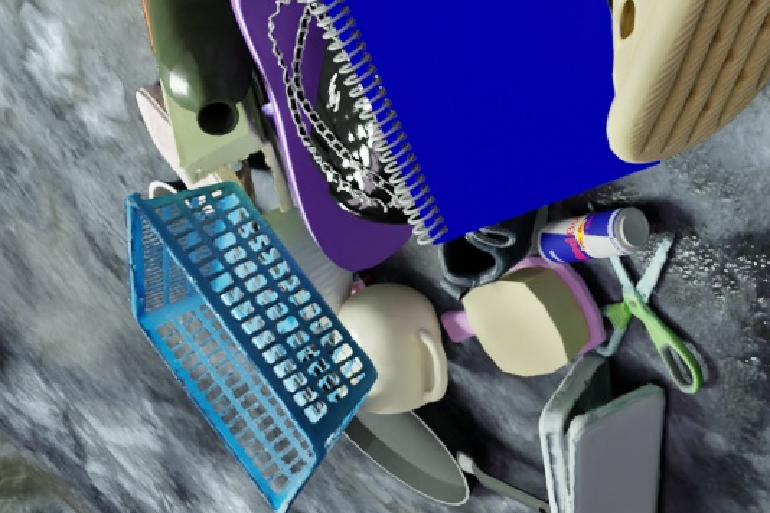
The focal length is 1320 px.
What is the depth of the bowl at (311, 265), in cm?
122.6
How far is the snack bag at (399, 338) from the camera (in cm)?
129.9
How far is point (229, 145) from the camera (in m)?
1.049
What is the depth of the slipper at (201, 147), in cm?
125.4
